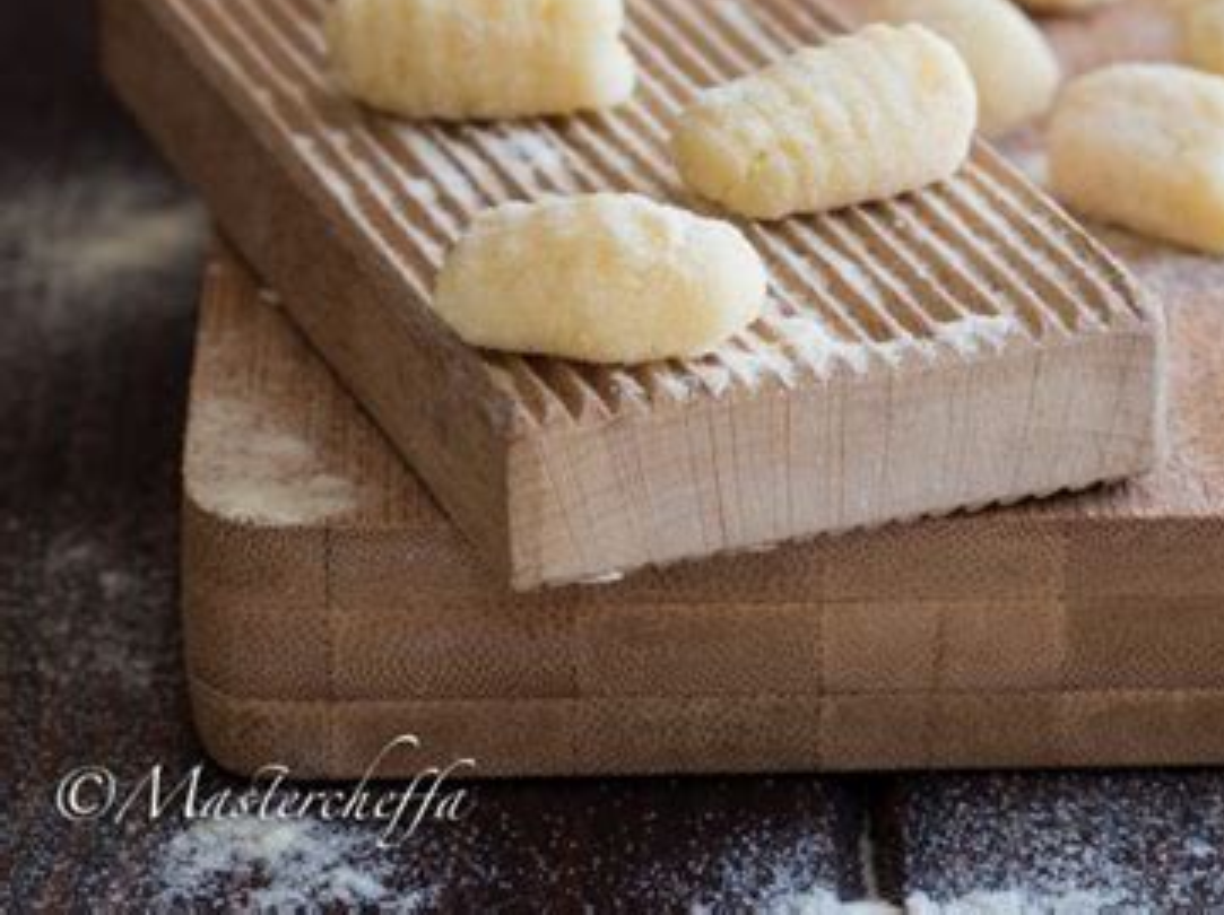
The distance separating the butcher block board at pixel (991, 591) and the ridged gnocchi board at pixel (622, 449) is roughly 4 cm.
